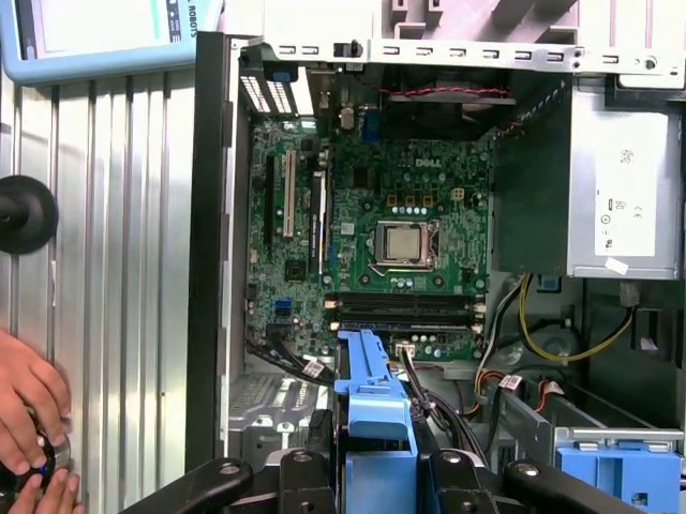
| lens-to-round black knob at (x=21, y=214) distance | 431 millimeters. |
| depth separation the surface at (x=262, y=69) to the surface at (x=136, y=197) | 152 millimeters. |
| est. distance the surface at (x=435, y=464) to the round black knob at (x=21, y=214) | 490 millimeters. |
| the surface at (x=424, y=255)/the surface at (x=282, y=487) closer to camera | The surface at (x=282, y=487). |
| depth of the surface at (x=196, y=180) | 277 millimeters. |
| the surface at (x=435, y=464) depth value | 108 millimeters. |
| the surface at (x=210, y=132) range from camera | 277 millimeters. |
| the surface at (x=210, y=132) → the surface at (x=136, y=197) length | 220 millimeters. |
